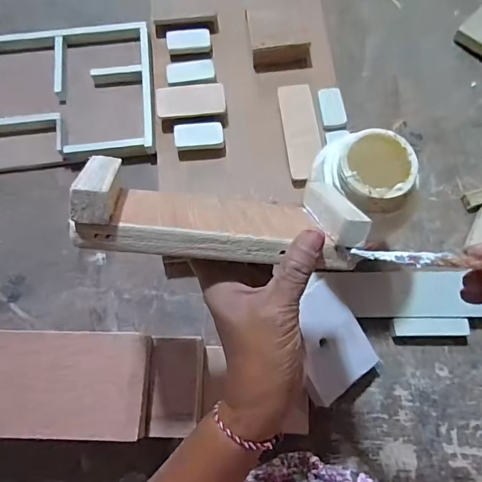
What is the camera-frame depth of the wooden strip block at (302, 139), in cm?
48.0
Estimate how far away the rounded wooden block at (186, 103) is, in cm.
49.5
